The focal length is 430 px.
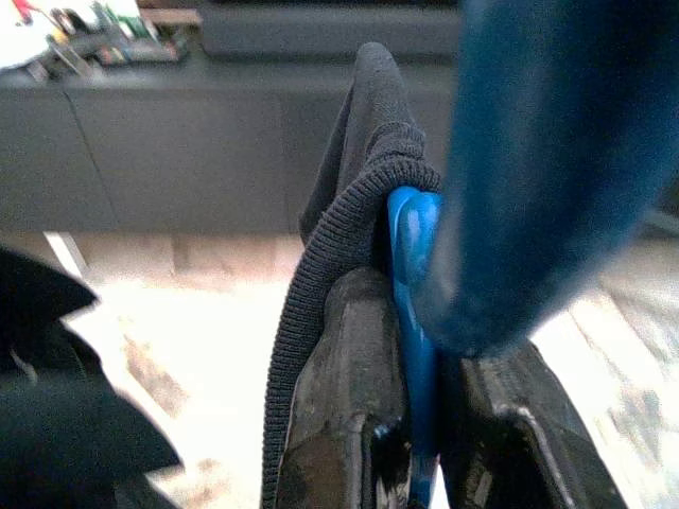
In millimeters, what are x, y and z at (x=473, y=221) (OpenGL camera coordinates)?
(18, 4, -58)

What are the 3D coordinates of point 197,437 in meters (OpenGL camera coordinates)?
(-0.279, -0.376, -0.844)

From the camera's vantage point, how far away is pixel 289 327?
0.320ft

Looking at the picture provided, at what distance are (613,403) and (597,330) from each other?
0.20 m

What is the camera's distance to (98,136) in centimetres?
82.8

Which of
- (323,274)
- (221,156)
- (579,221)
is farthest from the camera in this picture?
(221,156)

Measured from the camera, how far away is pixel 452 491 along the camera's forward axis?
0.212 ft

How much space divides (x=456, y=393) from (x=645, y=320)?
50.30 inches

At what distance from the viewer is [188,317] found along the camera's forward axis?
1076mm

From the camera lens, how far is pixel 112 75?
2.578ft

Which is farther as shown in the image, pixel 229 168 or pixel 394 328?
pixel 229 168

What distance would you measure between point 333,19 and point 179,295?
2.509 ft

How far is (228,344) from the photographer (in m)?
1.01

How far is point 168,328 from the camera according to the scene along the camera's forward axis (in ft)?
3.45

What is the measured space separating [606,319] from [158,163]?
3.674 feet

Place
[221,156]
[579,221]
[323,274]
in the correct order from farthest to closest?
[221,156] → [323,274] → [579,221]

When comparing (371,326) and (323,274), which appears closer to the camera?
(371,326)

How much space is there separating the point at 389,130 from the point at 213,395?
912 mm

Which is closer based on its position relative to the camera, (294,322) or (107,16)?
(294,322)

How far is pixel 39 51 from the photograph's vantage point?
79.9 cm

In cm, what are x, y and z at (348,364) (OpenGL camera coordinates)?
(0.1, -1.6, -6.0)

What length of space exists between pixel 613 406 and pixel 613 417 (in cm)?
2.6

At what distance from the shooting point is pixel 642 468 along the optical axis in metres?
0.80
